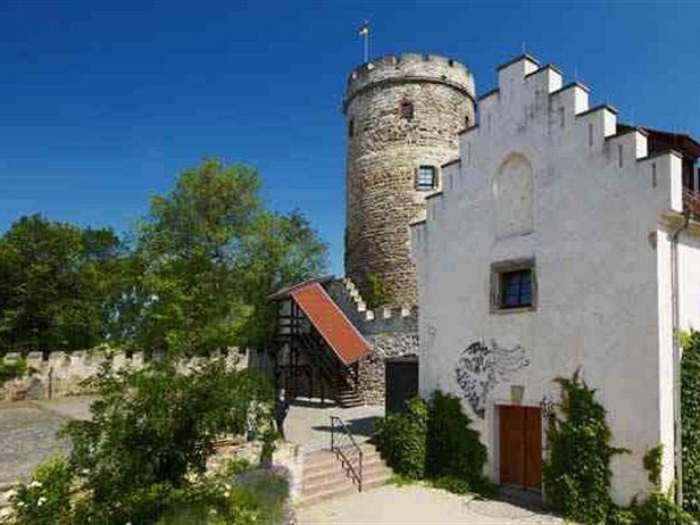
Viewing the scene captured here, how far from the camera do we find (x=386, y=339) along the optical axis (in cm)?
2667

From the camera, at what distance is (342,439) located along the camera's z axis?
1670 centimetres

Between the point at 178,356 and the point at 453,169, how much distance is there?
8.18 m

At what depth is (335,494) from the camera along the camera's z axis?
1356 cm

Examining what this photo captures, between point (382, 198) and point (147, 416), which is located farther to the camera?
point (382, 198)

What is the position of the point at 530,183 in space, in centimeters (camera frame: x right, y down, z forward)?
(427, -188, 1319)

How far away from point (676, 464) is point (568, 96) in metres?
7.92

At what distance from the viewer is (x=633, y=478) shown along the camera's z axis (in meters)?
10.7

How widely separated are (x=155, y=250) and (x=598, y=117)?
31513mm

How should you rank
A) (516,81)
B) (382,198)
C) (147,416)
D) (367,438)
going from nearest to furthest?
(147,416), (516,81), (367,438), (382,198)

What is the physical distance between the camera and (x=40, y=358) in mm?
32677

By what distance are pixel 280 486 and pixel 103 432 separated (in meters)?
3.59

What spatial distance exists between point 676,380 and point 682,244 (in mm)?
2762

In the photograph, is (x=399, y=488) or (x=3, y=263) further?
(x=3, y=263)

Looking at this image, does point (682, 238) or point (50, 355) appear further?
point (50, 355)

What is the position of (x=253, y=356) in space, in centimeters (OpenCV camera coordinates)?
(-539, 537, 3378)

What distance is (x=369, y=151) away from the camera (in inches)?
1280

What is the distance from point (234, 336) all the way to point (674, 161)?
89.3ft

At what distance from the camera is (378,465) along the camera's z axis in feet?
48.8

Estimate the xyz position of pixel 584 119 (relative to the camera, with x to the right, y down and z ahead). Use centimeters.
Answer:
(505, -307, 1184)

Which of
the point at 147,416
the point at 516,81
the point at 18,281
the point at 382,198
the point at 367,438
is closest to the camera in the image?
the point at 147,416

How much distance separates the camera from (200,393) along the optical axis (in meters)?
11.2

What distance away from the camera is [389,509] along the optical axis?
12430 millimetres
